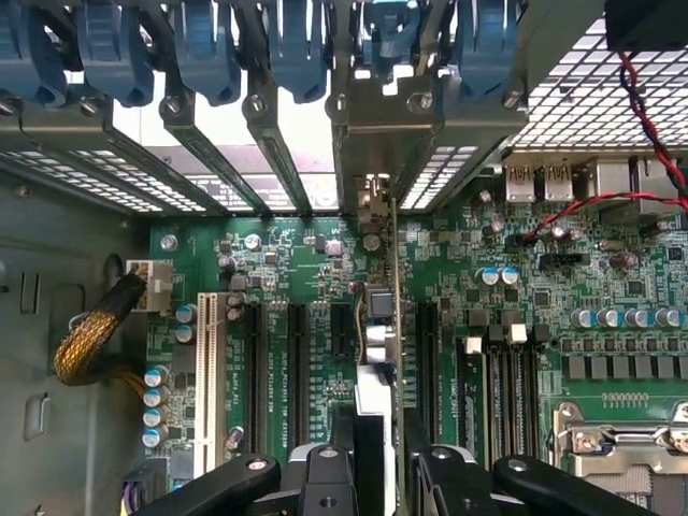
Give a pixel on any blue latches, and its distance along the optical axis in centimeters.
Answer:
column 204, row 54, 8.8 cm
For this image, determine the depth of the green motherboard located at column 538, row 289.
Answer:
20.7 cm
